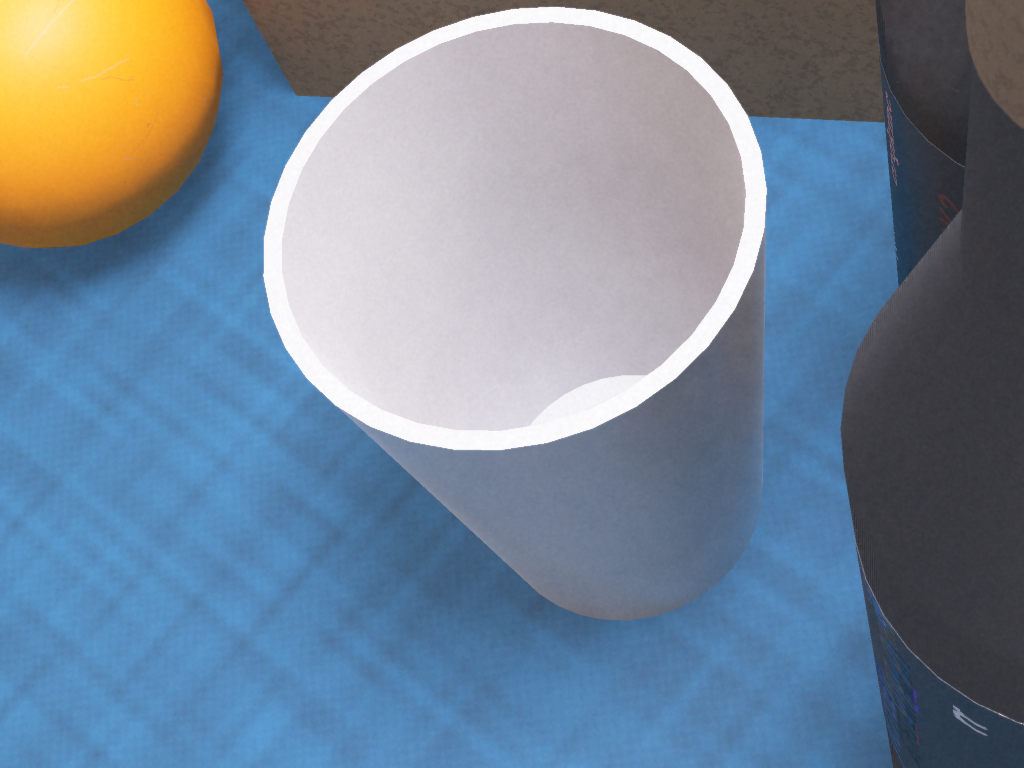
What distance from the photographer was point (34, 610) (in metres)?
0.39

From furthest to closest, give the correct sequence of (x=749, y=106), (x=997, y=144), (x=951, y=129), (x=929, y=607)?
(x=749, y=106) > (x=951, y=129) > (x=929, y=607) > (x=997, y=144)

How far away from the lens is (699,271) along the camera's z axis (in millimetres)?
331

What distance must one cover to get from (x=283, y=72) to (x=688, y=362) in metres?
0.20

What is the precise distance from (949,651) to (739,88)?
0.680 ft

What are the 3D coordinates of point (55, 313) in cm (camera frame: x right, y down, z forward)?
(-10.5, -1.6, 42.3)

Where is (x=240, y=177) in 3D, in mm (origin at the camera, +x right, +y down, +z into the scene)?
(-63, -48, 429)

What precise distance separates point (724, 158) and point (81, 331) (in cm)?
18.8

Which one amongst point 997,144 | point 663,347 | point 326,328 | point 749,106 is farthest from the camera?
point 749,106

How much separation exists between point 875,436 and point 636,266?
0.475 feet

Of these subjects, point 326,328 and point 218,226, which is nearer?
point 326,328

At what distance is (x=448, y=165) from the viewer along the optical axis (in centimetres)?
31.7

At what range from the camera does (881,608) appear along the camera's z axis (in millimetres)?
228

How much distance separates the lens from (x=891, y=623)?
0.23 meters

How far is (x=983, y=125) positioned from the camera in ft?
0.49

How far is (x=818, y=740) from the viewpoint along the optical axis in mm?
339

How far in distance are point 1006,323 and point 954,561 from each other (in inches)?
1.44

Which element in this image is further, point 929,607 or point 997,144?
point 929,607

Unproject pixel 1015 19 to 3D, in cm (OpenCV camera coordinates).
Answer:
(3.6, -2.6, 13.0)

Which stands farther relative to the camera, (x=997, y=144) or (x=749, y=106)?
(x=749, y=106)

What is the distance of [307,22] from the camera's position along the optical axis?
407 millimetres

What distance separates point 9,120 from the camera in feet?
1.22

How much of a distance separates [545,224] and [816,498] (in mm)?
78
